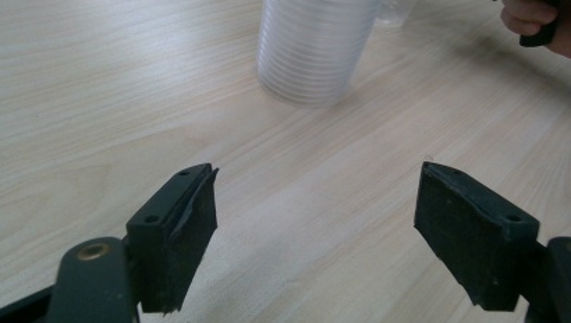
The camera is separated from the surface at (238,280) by 142 mm.
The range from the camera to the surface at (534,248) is 66 mm.
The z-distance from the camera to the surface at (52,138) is 168 mm.
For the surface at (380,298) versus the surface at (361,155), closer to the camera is the surface at (380,298).
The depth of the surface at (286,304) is 140 mm.
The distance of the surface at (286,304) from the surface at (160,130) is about 122 mm.
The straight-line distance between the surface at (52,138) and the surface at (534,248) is 214 mm.
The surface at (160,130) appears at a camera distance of 183 mm.
